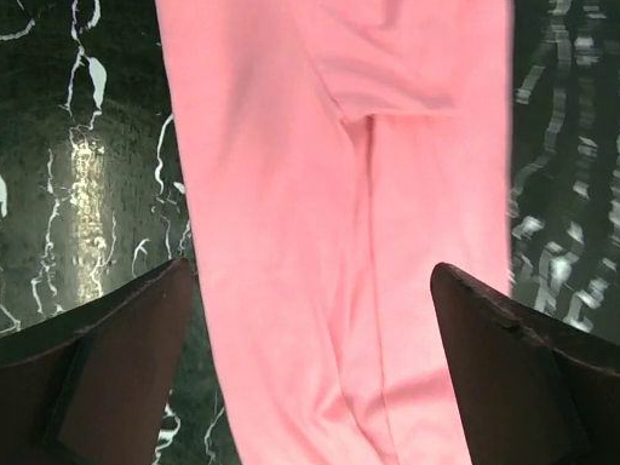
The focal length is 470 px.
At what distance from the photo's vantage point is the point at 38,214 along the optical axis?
0.28m

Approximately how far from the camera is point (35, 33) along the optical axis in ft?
0.82

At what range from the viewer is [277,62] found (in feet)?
0.90

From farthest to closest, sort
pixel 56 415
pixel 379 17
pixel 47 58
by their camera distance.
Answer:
pixel 379 17 → pixel 47 58 → pixel 56 415

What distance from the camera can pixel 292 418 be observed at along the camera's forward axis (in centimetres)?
34.6

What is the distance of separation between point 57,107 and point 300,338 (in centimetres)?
20.6

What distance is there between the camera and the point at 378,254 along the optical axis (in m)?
0.32

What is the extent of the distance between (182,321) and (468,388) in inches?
3.36

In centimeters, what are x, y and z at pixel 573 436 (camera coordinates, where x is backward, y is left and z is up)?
(-7.3, -4.1, -3.2)

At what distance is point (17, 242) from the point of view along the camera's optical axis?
278mm

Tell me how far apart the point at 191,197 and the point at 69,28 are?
113mm

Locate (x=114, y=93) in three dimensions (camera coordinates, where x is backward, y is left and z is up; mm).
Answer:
(-267, 111, 79)

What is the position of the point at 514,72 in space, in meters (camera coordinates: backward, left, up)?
(-0.311, -0.138, 0.108)

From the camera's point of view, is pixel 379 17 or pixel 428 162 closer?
pixel 379 17

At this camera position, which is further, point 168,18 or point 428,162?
point 428,162

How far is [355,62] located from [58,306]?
23.5 centimetres

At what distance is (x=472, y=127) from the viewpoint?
1.022ft

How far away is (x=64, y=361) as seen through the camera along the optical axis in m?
0.08

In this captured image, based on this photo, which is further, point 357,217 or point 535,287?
point 535,287

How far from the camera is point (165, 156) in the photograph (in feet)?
0.92

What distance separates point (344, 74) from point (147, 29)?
116 mm

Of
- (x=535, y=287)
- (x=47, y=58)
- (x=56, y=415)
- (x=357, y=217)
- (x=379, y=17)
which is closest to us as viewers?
(x=56, y=415)

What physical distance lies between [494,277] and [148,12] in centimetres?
29.0
